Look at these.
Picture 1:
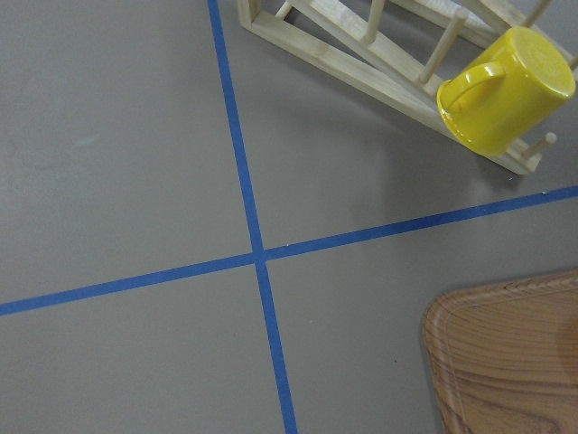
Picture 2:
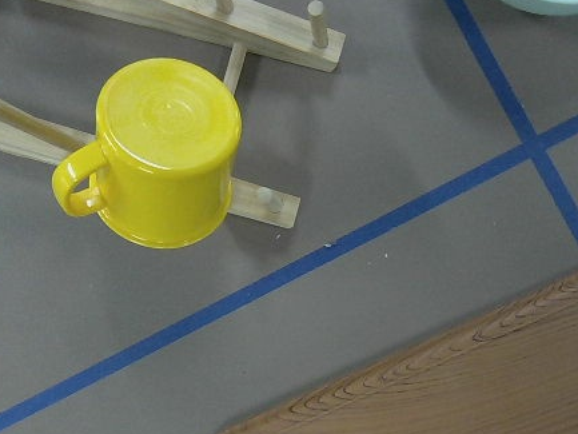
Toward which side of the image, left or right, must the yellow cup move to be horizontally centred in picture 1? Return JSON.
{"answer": "left"}
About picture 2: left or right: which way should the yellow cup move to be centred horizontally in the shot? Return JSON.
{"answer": "right"}
